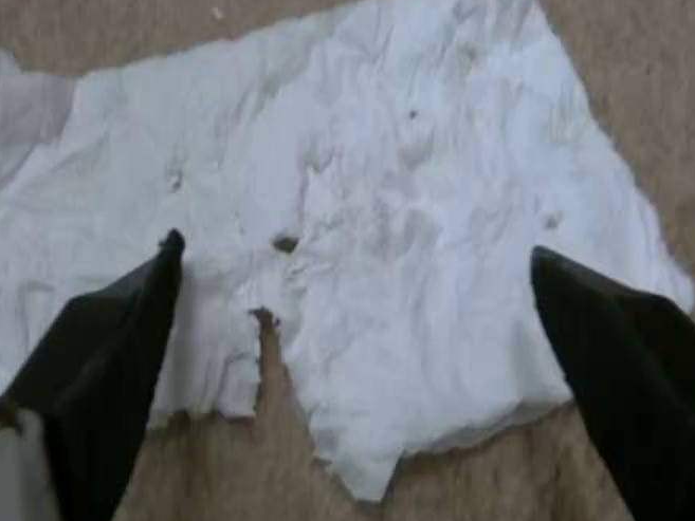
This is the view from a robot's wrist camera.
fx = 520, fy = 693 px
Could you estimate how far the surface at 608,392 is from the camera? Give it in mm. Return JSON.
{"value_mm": 105}
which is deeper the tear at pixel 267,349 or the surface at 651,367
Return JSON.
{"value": "tear at pixel 267,349"}
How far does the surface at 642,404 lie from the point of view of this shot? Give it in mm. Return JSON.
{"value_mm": 96}
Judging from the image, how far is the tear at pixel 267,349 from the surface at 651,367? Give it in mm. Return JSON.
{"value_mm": 94}
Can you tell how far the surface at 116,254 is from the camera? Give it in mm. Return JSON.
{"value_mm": 148}
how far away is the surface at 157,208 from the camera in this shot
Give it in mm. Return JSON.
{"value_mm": 152}
